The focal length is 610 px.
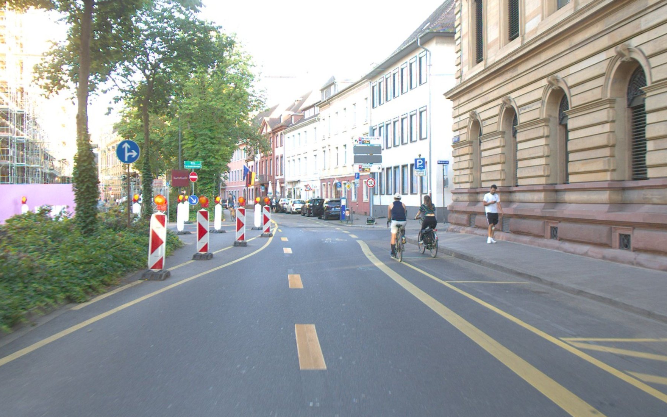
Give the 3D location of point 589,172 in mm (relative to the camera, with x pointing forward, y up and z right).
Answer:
(15138, 849, 6354)

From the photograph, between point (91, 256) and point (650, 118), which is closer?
point (91, 256)

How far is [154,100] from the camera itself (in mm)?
19485

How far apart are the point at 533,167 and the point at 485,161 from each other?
4.21 meters

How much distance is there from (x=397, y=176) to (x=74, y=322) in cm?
3984

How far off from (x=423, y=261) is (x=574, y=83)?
19.2ft

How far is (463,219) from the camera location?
966 inches

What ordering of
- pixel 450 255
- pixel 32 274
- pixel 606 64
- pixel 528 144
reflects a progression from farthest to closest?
pixel 528 144, pixel 450 255, pixel 606 64, pixel 32 274

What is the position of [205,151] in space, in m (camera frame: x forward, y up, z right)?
(39.56, 3.50, -8.25)

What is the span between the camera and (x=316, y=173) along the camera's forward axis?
70787 mm

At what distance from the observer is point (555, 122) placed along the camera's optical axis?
17.1 m

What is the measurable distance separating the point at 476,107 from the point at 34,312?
19.2 meters

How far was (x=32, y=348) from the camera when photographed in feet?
20.2

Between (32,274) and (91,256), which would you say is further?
(91,256)

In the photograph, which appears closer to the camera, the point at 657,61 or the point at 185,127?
the point at 657,61

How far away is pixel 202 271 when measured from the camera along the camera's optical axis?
12.3 metres

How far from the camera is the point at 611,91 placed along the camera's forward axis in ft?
46.3

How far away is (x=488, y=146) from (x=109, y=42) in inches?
526

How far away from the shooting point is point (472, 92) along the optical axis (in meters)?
23.8

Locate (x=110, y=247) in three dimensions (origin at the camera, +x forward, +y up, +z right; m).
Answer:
(11.81, -0.71, -4.29)

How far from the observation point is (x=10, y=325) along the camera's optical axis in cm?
664

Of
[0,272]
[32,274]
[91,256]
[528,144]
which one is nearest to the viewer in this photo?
[0,272]

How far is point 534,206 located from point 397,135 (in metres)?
28.7
